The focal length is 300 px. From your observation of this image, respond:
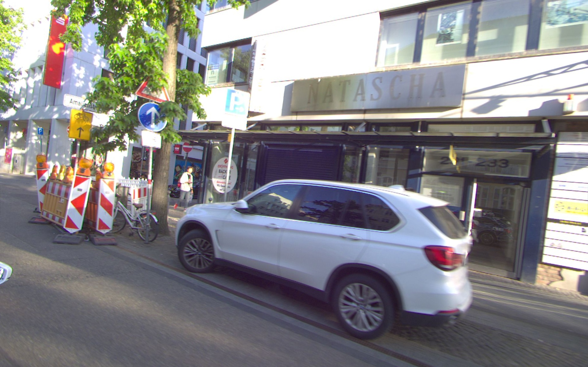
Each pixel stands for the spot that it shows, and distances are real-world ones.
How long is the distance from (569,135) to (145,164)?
72.6 feet

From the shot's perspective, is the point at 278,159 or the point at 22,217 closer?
the point at 22,217

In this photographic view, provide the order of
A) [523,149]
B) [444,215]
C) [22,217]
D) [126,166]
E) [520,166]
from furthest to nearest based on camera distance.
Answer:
1. [126,166]
2. [520,166]
3. [22,217]
4. [523,149]
5. [444,215]

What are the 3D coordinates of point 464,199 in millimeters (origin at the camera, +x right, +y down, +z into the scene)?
(4291, 193, 7675)

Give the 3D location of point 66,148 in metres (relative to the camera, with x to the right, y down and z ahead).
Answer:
(-15.04, -2.74, 19.90)

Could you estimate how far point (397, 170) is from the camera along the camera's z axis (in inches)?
478

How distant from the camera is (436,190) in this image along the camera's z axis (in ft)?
26.4

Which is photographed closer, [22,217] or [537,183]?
[537,183]

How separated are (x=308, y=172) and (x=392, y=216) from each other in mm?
6809

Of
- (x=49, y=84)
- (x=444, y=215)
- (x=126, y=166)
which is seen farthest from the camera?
(x=126, y=166)

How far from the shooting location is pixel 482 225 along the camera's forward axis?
651 inches

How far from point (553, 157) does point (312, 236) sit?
261 inches

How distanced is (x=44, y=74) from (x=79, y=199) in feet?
58.0

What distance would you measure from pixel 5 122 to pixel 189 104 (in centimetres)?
2737

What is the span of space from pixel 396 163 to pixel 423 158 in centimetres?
365

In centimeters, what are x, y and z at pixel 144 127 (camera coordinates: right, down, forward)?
(-318, -131, 638)

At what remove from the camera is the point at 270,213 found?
459 centimetres

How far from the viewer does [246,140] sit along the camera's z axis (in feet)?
34.8

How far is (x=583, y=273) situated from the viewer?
21.5 feet

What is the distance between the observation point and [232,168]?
11860 mm

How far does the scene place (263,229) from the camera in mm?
4250

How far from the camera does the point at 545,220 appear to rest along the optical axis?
6944mm

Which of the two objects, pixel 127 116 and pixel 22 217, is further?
pixel 22 217
